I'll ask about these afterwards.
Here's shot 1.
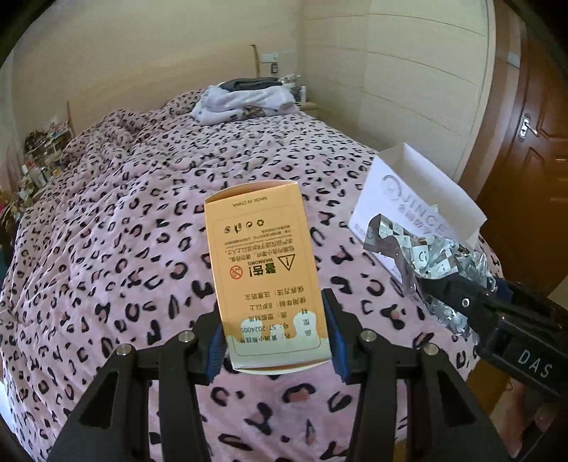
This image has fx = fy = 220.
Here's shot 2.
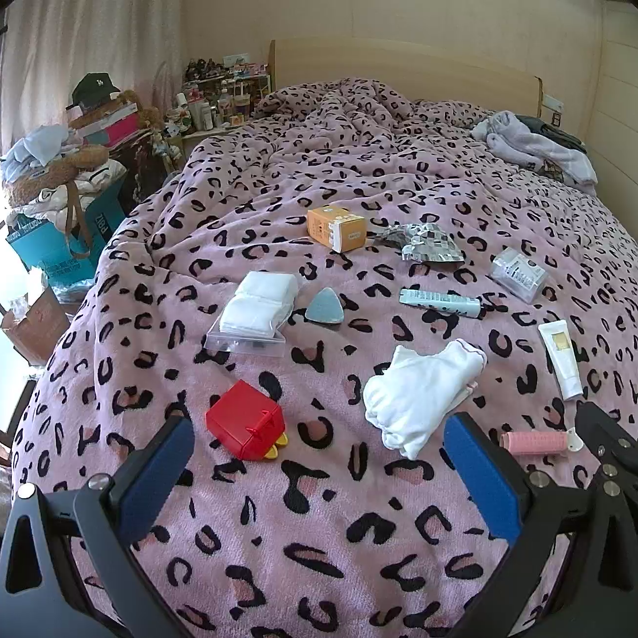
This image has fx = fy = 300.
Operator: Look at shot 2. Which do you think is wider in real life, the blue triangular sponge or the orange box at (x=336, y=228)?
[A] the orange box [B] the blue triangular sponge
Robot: A
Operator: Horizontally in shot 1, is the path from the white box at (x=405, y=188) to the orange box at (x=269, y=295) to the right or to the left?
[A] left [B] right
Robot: A
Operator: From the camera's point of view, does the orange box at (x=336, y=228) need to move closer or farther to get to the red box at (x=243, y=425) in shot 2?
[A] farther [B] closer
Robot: B
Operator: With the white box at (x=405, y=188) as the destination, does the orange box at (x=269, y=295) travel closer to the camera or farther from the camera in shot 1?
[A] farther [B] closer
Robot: A
